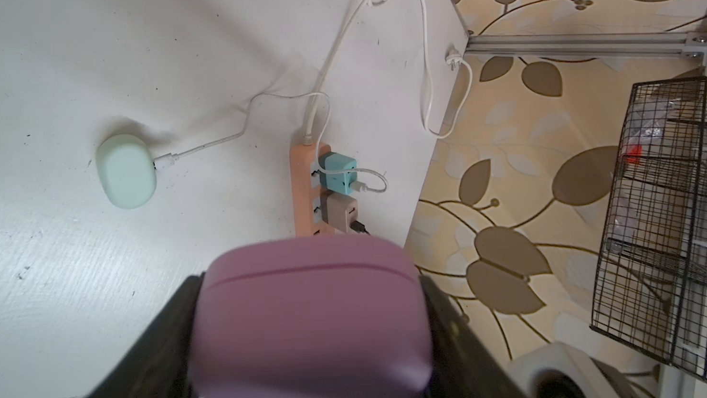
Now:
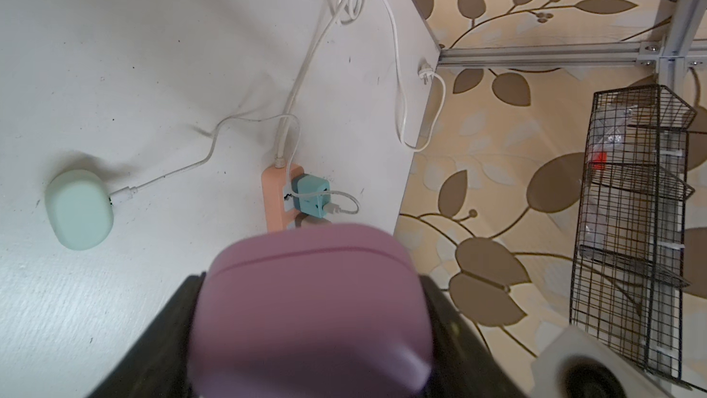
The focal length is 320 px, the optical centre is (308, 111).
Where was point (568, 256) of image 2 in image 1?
[594, 249]
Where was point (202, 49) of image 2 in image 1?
[239, 24]
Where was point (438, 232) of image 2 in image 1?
[458, 219]
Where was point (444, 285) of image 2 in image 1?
[461, 271]
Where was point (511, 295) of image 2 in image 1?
[530, 284]
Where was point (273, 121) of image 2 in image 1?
[303, 99]
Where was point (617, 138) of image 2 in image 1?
[655, 132]
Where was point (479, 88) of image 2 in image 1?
[507, 77]
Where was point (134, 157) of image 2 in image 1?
[174, 126]
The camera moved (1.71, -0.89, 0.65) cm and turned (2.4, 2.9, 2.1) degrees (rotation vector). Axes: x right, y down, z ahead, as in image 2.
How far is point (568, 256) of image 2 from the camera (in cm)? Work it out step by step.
Same point in image 1: (594, 249)
Lens distortion: small, but non-square pixels can throw off triangulation
Estimated depth ≈ 58.1 cm
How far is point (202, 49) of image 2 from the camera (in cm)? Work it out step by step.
Same point in image 1: (239, 24)
Lens distortion: small
Corrected for the turn = (239, 24) rotated by (-2.4, -2.9, -2.1) degrees = (220, 40)
Disparity in x = 220 − 202 = 18 px
Pixels from centre = 220 − 308 = -88 px
Depth = (focal length × move right − pixels from centre × move ahead) ÷ disparity = (320 × 1.71 − (-88) × 0.65) ÷ 18 = (547.2 − (-57.2)) ÷ 18 = 604.4 ÷ 18 = 33.6 cm
